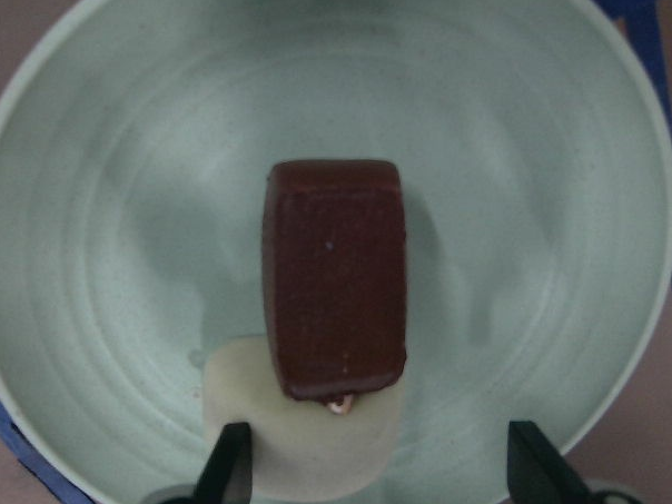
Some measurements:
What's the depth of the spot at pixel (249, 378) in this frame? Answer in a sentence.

The spot at pixel (249, 378) appears at a camera distance of 14.9 centimetres.

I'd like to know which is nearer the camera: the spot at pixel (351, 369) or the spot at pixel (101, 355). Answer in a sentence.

Between the spot at pixel (351, 369) and the spot at pixel (101, 355), the one closer to the camera is the spot at pixel (351, 369).

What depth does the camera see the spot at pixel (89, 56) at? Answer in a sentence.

Measured from the camera, the spot at pixel (89, 56) is 11.8 centimetres away.

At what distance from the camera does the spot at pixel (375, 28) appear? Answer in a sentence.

The spot at pixel (375, 28) lies at roughly 13.7 centimetres from the camera.

